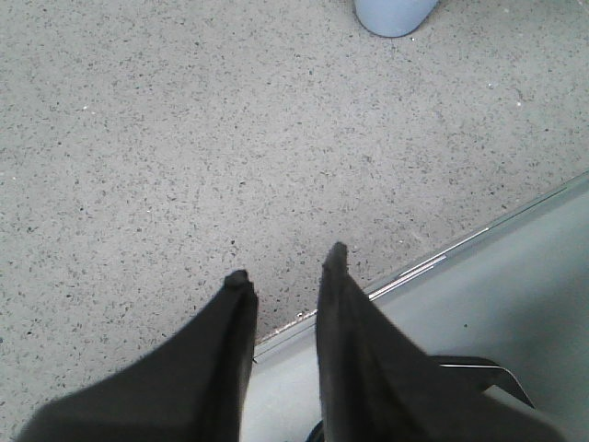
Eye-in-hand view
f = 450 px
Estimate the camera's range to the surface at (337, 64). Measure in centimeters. 34.6 cm
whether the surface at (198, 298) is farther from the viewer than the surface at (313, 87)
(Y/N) N
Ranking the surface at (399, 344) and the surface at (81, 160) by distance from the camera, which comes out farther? The surface at (81, 160)
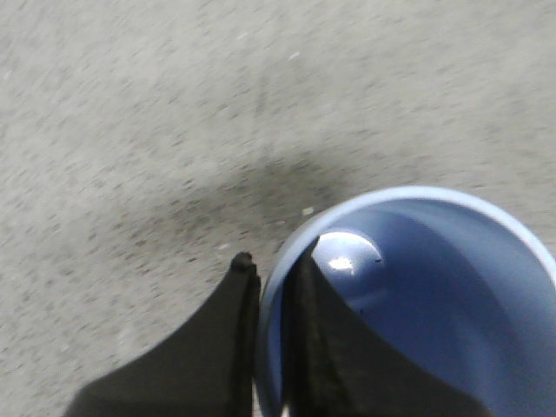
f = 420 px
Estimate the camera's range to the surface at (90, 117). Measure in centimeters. 24.6 cm
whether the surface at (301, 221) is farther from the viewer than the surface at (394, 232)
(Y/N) Y
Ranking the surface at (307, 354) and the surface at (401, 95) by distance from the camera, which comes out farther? The surface at (401, 95)
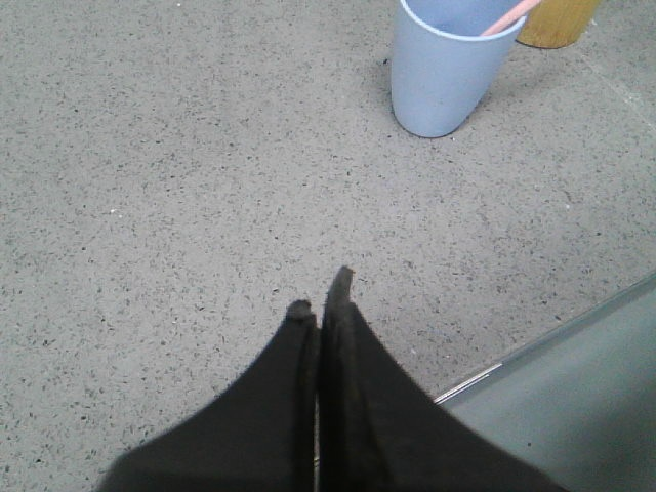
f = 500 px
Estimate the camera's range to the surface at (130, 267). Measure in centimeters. 32.5 cm
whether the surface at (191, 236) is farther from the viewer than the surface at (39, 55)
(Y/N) N
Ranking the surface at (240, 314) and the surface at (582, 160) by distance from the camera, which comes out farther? The surface at (582, 160)
